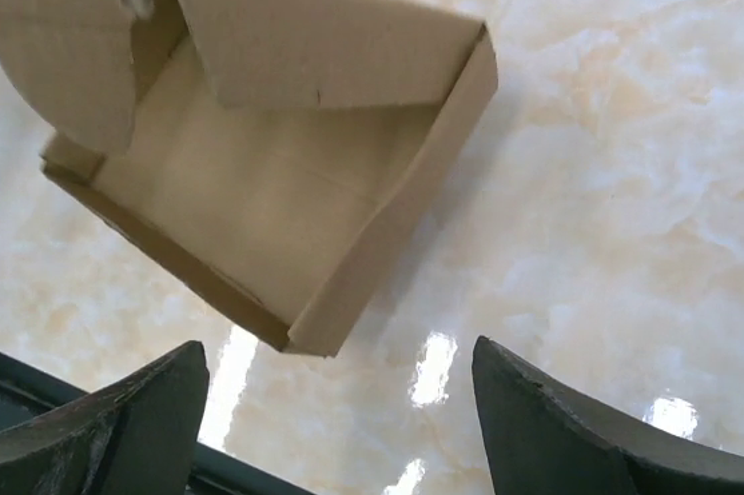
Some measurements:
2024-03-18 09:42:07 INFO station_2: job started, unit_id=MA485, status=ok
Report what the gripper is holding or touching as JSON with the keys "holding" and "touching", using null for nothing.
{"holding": null, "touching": null}

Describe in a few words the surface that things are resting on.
Glossy, cream marble-patterned surface

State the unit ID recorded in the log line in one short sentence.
The unit ID is MA485.

how far left or right do the fingers have to go to be in line with the open box at (274,183)
(in inches) Leave out the unit. Use signs: + is left.
+1.3

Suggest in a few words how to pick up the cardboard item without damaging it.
Pinch a side wall gently

